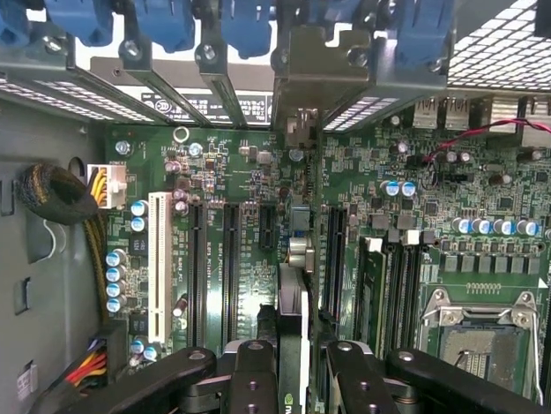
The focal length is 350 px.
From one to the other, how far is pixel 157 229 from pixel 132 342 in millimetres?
72

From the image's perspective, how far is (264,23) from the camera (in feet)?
0.271

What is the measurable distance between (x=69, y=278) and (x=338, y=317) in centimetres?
15.0

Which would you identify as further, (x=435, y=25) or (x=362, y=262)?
(x=362, y=262)

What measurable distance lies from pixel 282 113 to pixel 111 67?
7.4 centimetres

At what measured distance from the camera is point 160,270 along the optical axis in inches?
7.71

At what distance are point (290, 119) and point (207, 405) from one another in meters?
0.135

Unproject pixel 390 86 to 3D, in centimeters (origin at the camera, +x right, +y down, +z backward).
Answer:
(3.2, -3.3, -9.6)

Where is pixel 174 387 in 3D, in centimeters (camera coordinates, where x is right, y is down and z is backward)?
(-2.5, 4.5, -8.5)

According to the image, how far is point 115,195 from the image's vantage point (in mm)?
186

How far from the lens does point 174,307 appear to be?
206 millimetres

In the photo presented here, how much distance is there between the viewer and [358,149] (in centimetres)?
20.4

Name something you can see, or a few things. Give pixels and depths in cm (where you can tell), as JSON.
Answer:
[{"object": "empty processor socket", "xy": [480, 334], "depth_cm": 21.4}, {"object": "blue clips", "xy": [163, 21], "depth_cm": 8.0}, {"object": "gpu", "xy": [294, 304]}, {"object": "motherboard", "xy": [260, 171], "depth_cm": 20.4}]

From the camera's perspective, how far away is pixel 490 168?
206 millimetres

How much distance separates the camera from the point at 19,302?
146mm

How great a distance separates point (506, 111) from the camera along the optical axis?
175 mm

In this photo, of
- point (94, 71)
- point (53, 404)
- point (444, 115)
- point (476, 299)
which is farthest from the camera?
point (476, 299)

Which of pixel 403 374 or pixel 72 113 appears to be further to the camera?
pixel 72 113
